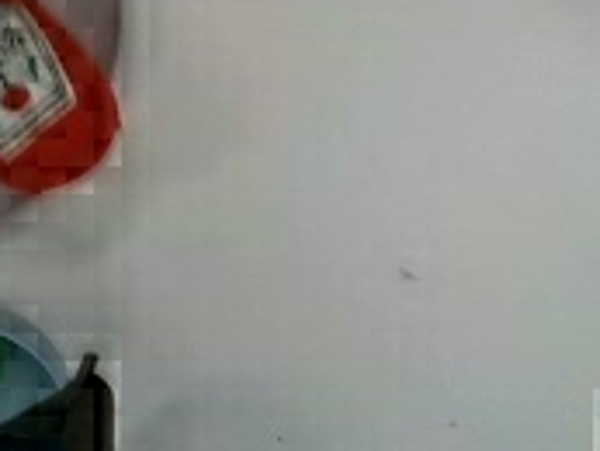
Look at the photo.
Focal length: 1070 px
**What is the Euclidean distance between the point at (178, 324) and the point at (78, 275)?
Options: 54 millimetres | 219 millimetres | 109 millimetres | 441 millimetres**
54 millimetres

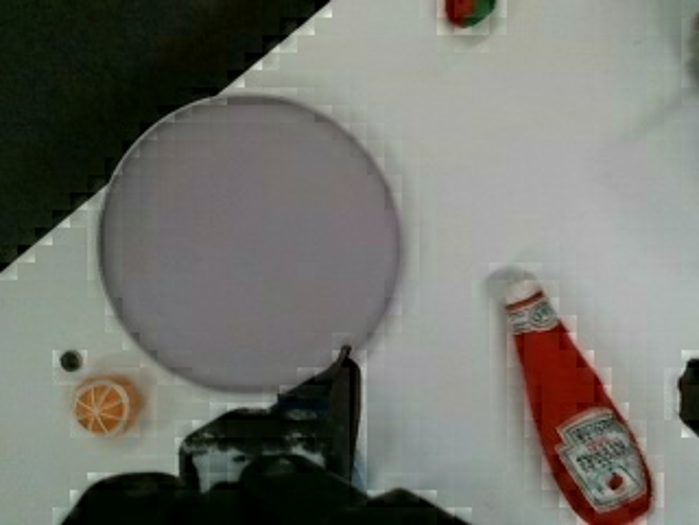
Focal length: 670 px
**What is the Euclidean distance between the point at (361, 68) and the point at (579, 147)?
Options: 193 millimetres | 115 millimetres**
193 millimetres

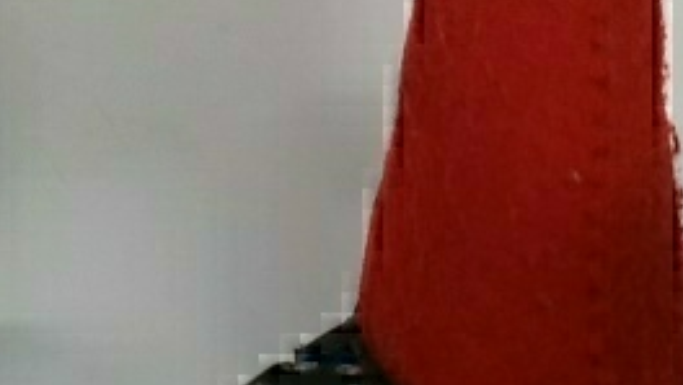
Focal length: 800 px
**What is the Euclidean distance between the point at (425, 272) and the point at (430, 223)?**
9 millimetres.

